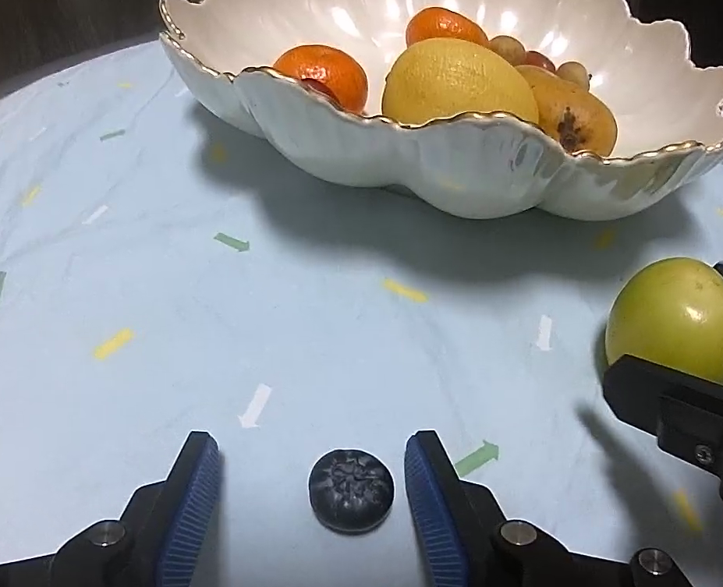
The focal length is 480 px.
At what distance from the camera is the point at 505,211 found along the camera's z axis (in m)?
0.150

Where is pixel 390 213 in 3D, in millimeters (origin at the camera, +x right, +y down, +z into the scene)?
(12, -31, 189)

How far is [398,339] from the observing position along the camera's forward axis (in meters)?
0.150

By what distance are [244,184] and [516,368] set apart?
5.21 inches

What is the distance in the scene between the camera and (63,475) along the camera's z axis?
0.111 metres

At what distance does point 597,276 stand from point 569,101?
2.86 inches

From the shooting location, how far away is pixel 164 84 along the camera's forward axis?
26.4cm

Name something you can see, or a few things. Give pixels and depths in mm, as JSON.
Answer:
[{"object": "small dark blueberry", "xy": [352, 490], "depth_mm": 108}]

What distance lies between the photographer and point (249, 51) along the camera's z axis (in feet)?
0.761

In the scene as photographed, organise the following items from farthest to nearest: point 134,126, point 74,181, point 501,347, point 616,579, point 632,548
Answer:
point 134,126 → point 74,181 → point 501,347 → point 632,548 → point 616,579

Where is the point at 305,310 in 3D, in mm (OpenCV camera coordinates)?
(-18, 6, 156)

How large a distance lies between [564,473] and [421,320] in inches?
2.62

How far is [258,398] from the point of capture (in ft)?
0.439

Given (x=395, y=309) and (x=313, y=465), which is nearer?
(x=313, y=465)

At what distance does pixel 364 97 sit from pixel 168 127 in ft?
0.351

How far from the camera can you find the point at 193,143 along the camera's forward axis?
8.61 inches

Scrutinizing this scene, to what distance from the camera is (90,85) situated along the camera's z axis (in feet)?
0.892

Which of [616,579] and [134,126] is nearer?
[616,579]
